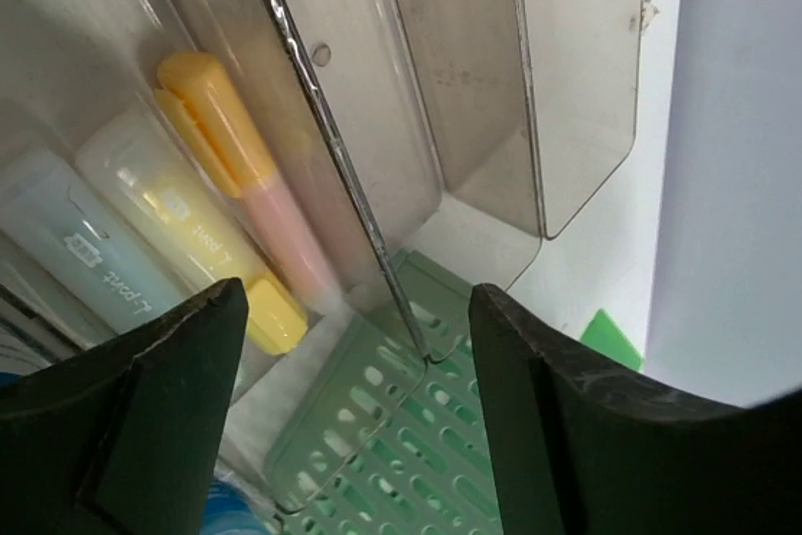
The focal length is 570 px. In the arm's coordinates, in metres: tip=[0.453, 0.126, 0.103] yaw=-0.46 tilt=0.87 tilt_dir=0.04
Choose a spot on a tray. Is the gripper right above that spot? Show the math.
Tray: at (359, 23)
Going straight down, the gripper lands at: (220, 214)
Gap right in the image ≈ 0.072 m
Gap up in the image ≈ 0.051 m
Image right, in the arm's axes = (cos(yaw), sin(yaw)) = (cos(-0.46), sin(-0.46)) = (0.896, -0.444)
Image up, in the arm's axes = (-sin(yaw), cos(yaw)) = (0.444, 0.896)
Move = gap right × image right + gap up × image up = 0.072 × (0.896, -0.444) + 0.051 × (0.444, 0.896) = (0.087, 0.014) m
Target = tip + move = (0.453, 0.126) + (0.087, 0.014) = (0.540, 0.140) m
Length of the move = √(0.087² + 0.014²) = 0.088 m
Lined up (within 0.02 m)? 0.088 ≥ 0.02, so no
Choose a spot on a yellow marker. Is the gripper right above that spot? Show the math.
Yellow marker: at (237, 153)
Going straight down, the gripper lands at: (220, 214)
Gap right in the image ≈ 0.005 m
Gap up in the image ≈ 0.022 m
Image right, in the arm's axes = (cos(yaw), sin(yaw)) = (cos(-0.46), sin(-0.46)) = (0.896, -0.444)
Image up, in the arm's axes = (-sin(yaw), cos(yaw)) = (0.444, 0.896)
Move = gap right × image right + gap up × image up = 0.005 × (0.896, -0.444) + 0.022 × (0.444, 0.896) = (0.014, 0.017) m
Target = tip + move = (0.453, 0.126) + (0.014, 0.017) = (0.467, 0.143) m
Length of the move = √(0.014² + 0.017²) = 0.022 m
Lined up (within 0.02 m)? 0.022 ≥ 0.02, so no
